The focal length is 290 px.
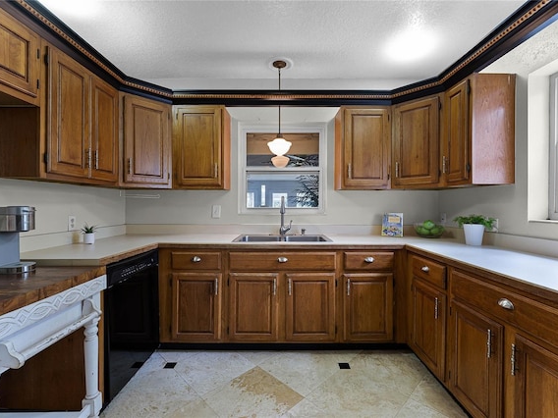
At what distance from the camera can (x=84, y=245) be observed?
218cm

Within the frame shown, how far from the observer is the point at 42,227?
2011mm

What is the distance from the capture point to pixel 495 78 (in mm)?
2014

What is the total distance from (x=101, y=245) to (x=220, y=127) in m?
1.38

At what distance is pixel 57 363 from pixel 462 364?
2.24 metres

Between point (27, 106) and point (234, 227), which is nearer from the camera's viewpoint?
point (27, 106)

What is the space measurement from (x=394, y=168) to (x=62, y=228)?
2762 millimetres

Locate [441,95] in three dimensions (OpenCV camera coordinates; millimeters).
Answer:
(1343, -937, 2362)

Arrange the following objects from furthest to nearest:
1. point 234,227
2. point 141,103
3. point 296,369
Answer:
point 234,227, point 141,103, point 296,369

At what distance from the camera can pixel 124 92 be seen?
2.43m

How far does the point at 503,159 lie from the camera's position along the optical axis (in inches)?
79.7

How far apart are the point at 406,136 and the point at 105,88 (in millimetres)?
2494

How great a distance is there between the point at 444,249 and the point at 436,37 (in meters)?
1.42

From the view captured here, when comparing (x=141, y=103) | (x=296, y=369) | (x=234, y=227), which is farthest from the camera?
(x=234, y=227)

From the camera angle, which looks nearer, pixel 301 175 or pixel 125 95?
pixel 125 95

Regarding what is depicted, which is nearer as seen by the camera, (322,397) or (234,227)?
(322,397)

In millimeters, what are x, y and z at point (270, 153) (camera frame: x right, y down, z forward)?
(-87, -602, 3137)

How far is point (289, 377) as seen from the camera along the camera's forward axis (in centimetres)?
201

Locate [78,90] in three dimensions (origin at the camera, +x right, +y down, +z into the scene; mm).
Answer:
(-1317, -778, 1931)

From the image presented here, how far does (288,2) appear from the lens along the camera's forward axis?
1.59 m

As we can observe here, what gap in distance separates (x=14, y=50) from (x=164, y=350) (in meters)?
2.19

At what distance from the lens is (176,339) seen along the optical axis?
2.35 m

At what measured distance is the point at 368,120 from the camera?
267 centimetres
